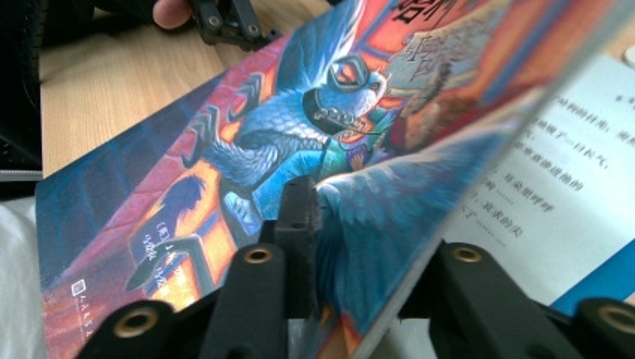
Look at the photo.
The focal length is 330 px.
I want to know how far point x=601, y=262 is from the camera. I need it in cm. Just the number. Answer: 13.9
Please report the distance between the lens and the white printed page at x=556, y=202. I need it in cm. Just the number. Write 'none' for anything that's not in the picture. Answer: 15.4
From where this photo was taken, how far away is point x=66, y=258? I need it in cm. Just the number. Answer: 13.2
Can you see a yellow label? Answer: No
